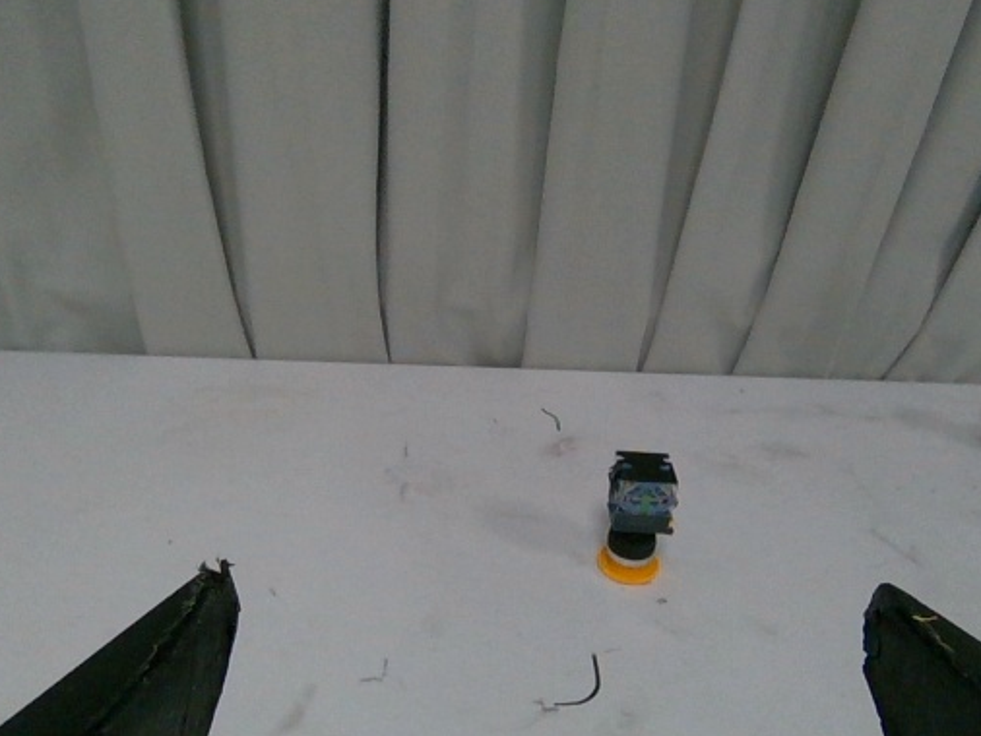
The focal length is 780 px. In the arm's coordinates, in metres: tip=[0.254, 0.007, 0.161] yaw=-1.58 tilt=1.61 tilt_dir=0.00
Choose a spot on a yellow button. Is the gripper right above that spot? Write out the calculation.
Yellow button: pixel (636, 518)
Spot straight below the gripper: below the image
Offset right in the image ≈ 0.093 m
Offset up in the image ≈ 0.286 m
Image right, in the arm's axes = (cos(yaw), sin(yaw)) = (cos(-1.58), sin(-1.58)) = (-0.009, -1.000)
Image up, in the arm's axes = (-sin(yaw), cos(yaw)) = (1.000, -0.009)
Move = offset right × image right + offset up × image up = 0.093 × (-0.009, -1.000) + 0.286 × (1.000, -0.009) = (0.285, -0.096) m
Goal = tip + move = (0.254, 0.007) + (0.285, -0.096) = (0.539, -0.089) m
Distance to move = √(0.285² + (-0.096)²) = 0.301 m
Lined up (within 0.02 m)? 0.301 ≥ 0.02, so no
